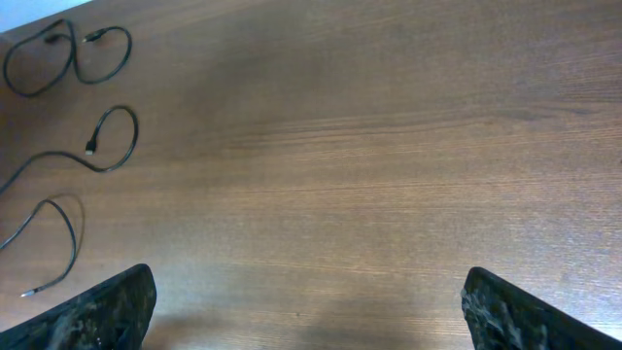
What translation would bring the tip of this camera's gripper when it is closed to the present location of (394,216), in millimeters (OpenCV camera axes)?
(108, 19, 301)

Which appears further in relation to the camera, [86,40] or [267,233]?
[86,40]

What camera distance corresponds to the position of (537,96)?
0.37 metres

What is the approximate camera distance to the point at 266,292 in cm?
43.2

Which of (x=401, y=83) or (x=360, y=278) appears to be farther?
(x=401, y=83)

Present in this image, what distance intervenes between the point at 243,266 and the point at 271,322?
0.09 meters

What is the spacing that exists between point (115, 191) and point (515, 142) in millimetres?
637

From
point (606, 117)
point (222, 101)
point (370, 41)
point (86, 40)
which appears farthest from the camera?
point (86, 40)

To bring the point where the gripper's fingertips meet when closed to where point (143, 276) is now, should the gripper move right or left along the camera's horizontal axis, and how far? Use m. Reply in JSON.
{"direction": "left", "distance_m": 0.047}

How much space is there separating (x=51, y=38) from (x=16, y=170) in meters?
0.33

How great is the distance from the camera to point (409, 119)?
41.7cm

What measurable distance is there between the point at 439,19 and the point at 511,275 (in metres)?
0.34

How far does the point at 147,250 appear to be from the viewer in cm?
52.0

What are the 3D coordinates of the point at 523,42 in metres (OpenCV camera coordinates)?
(0.268, -0.164, 0.389)

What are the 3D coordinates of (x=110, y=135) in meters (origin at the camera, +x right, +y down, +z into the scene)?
(-0.388, -0.074, 0.613)

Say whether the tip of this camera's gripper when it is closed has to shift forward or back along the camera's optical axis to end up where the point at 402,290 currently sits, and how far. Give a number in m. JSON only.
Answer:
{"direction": "forward", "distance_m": 0.279}

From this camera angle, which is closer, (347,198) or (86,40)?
(347,198)

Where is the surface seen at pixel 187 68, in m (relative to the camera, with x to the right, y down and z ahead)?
(-0.224, -0.194, 0.581)

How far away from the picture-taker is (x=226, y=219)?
480 mm

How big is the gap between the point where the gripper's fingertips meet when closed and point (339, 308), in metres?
0.33

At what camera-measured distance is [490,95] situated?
38.8 centimetres

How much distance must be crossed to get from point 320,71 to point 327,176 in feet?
0.54

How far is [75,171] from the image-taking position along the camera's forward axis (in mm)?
626

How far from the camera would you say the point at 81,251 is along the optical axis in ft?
1.88

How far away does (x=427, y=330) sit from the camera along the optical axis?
0.36 metres

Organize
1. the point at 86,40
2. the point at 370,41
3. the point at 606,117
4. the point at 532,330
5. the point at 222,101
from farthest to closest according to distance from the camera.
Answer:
1. the point at 86,40
2. the point at 222,101
3. the point at 370,41
4. the point at 606,117
5. the point at 532,330

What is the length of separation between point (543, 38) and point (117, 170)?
69.6cm
